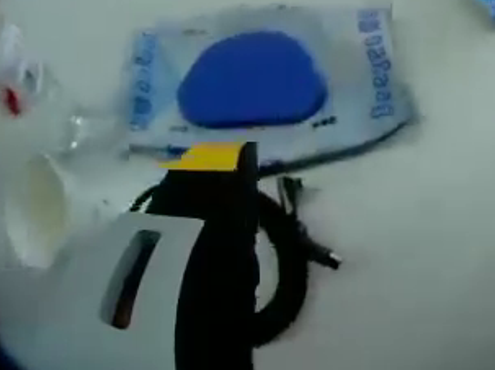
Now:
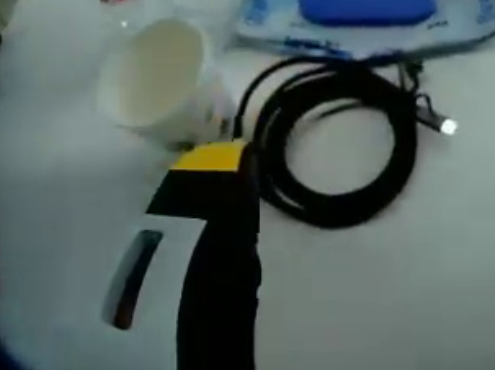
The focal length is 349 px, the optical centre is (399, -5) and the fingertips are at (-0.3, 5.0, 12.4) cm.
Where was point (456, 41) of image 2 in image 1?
[345, 146]
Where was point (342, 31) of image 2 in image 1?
[225, 134]
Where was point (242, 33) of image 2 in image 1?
[129, 140]
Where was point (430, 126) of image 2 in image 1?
[316, 259]
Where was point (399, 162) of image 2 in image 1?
[286, 296]
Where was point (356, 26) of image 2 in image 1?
[238, 128]
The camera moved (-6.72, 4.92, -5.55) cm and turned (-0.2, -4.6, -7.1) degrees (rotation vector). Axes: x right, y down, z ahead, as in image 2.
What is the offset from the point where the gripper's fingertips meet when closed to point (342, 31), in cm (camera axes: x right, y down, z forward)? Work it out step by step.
In image 1: (225, 134)
Lens distortion: too large to triangulate
Estimated depth ≈ 25.6 cm
Right of the camera = (x - centre x) * depth / focal length = (342 - 399) * 25.6 / 349 = -4.2 cm
Down from the camera = (y - centre y) * depth / focal length = (31 - (-5)) * 25.6 / 349 = 2.6 cm
Offset = (right, down, depth) - fingertips = (-4.2, 2.6, 25.6) - (-0.3, 5.0, 12.4) = (-3.9, -2.4, 13.2) cm
Between the fingers? no
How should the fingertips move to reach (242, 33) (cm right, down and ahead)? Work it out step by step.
In image 1: (129, 140)
Lens distortion: too large to triangulate
Estimated depth ≈ 24.7 cm
Right of the camera ≈ -12.1 cm
Down from the camera ≈ 2.9 cm
Offset = (right, down, depth) - fingertips = (-12.1, 2.9, 24.7) - (-0.3, 5.0, 12.4) = (-11.8, -2.1, 12.3) cm
Between the fingers? no
